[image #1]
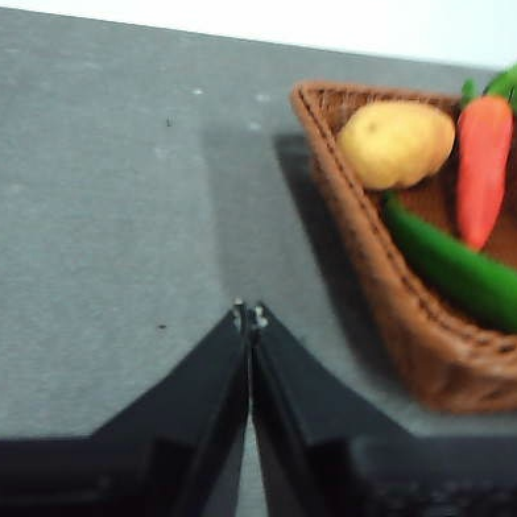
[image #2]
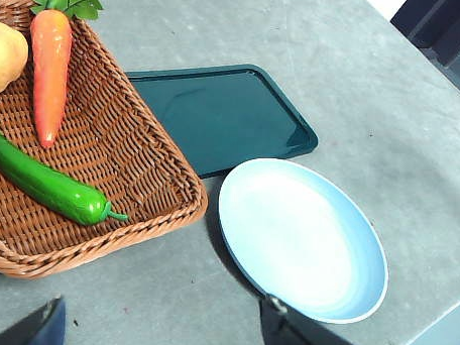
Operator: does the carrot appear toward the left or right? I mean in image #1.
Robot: right
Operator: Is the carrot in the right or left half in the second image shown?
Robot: left
